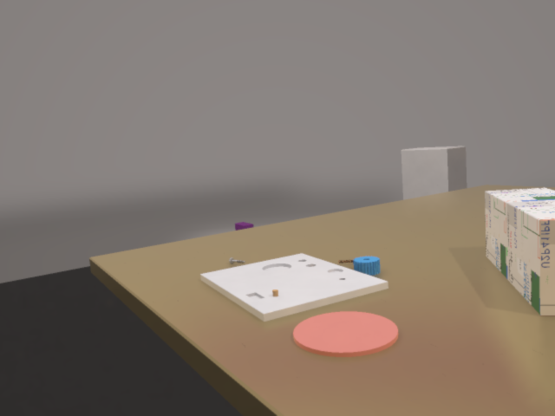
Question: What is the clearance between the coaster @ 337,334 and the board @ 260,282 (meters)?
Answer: Roughly 0.029 m

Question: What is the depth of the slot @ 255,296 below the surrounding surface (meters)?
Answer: Roughly 0.004 m

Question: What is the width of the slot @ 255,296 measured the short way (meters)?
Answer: Roughly 0.013 m

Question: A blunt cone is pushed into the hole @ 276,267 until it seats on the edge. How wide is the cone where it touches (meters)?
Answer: Roughly 0.041 m

